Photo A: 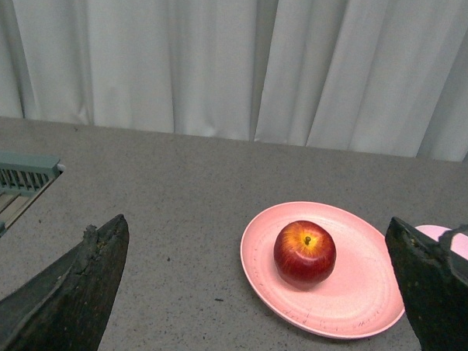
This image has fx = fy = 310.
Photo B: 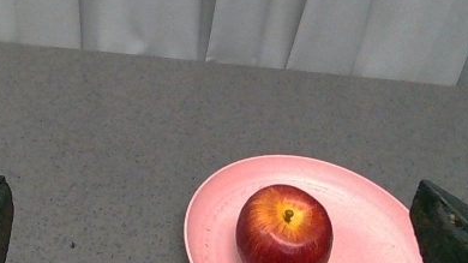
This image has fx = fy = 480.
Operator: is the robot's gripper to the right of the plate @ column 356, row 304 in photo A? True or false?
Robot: false
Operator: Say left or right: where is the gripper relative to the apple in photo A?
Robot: left
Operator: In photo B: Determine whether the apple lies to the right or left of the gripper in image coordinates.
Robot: right
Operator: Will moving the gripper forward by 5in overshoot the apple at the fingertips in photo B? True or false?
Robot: false
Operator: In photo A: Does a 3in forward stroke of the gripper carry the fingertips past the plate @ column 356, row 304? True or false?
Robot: false
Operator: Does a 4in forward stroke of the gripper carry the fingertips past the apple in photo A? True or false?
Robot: false
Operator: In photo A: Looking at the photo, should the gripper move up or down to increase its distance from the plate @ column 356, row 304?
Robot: up
